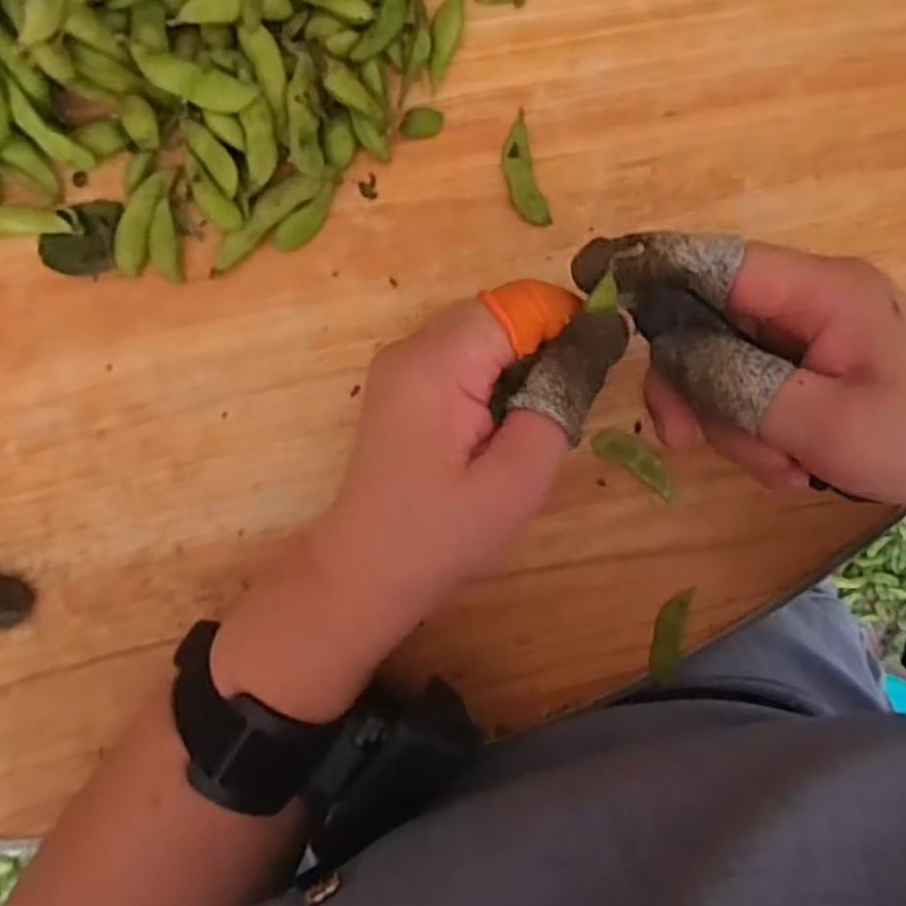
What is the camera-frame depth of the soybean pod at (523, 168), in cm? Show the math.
Edge pixels: (519, 110), (548, 225)
Real size across the view ≈ 4.8 cm
Apparent size = √((548 − 519)² + (225 − 110)²) = 119 px
Focal length ≈ 780 px
Distance = focal length × real size / apparent size = 780 × 4.8 / 119 = 31.5 cm
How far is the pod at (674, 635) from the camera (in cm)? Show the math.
Edge pixels: (680, 591), (663, 683)
Real size across the view ≈ 4.0 cm
Apparent size = √((680 − 663)² + (683 − 591)²) = 94 px
Distance = focal length × real size / apparent size = 780 × 4.0 / 94 = 33.2 cm
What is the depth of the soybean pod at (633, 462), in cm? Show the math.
Edge pixels: (590, 438), (675, 493)
Real size across the view ≈ 4.2 cm
Apparent size = √((675 − 590)² + (493 − 438)²) = 101 px
Distance = focal length × real size / apparent size = 780 × 4.2 / 101 = 32.4 cm
